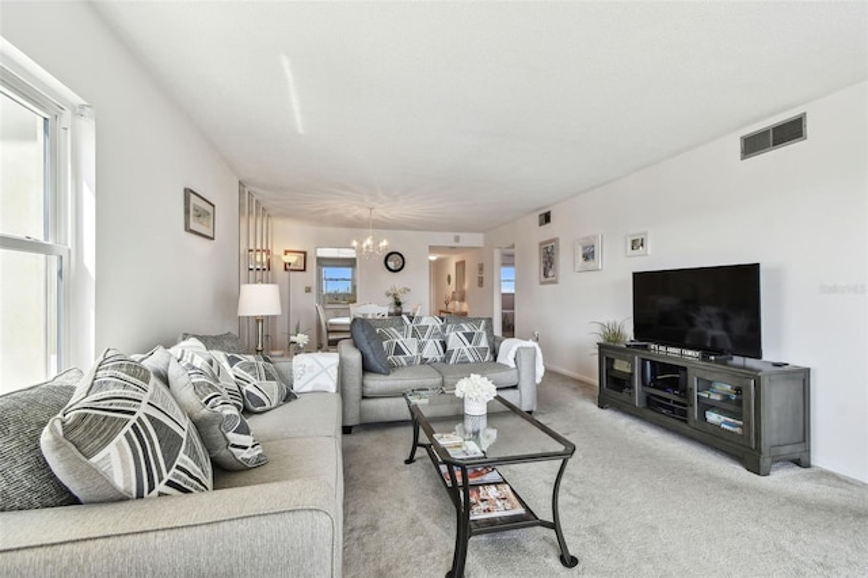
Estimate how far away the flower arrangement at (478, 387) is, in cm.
207.2
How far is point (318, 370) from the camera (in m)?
2.67
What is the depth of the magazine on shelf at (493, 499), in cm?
178.8
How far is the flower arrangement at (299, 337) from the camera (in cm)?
347.3
